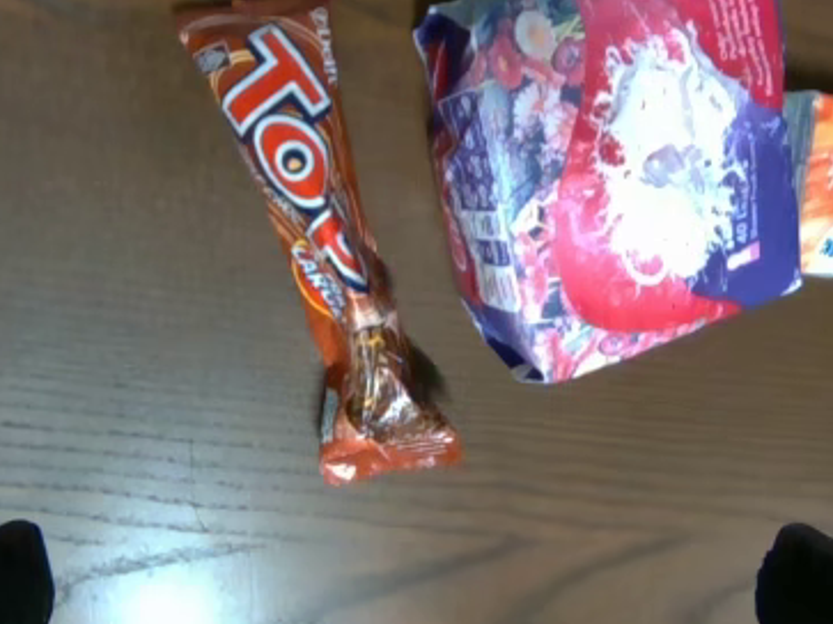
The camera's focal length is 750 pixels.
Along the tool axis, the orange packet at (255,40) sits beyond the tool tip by 176 millimetres.
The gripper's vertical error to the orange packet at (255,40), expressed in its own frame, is 43 millimetres up.
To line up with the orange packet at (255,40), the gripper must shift left.
